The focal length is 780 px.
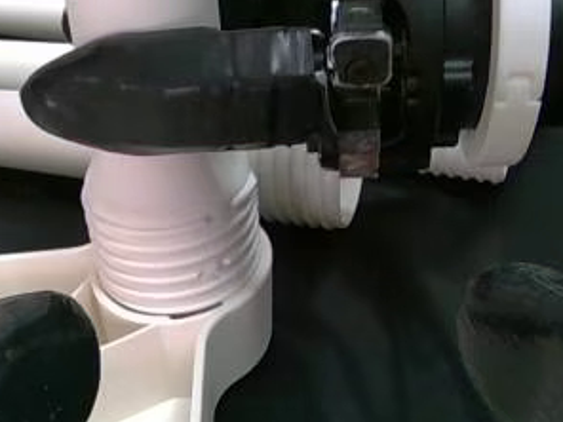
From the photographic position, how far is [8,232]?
0.272 m

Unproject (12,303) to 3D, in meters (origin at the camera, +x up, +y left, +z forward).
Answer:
(-0.011, 0.032, 0.090)

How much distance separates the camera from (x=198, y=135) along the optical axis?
0.523 ft

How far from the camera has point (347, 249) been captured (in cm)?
26.5

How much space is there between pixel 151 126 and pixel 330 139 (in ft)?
0.128

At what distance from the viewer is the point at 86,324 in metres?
0.100

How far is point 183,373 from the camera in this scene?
0.207 meters

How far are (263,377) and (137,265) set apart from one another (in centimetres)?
5.5

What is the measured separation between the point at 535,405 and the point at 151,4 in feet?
0.381

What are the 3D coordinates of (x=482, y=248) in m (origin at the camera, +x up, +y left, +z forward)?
(-0.013, -0.067, 0.266)

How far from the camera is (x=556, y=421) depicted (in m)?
0.083

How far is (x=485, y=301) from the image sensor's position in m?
0.099

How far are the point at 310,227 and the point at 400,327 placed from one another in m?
0.051

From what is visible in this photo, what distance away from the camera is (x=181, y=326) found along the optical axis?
202 millimetres

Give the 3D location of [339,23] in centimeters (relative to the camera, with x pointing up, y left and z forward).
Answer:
(3.8, -1.2, 16.1)

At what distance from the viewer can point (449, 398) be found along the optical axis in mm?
217

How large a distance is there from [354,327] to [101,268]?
0.264ft

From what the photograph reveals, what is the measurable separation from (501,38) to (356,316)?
105 millimetres
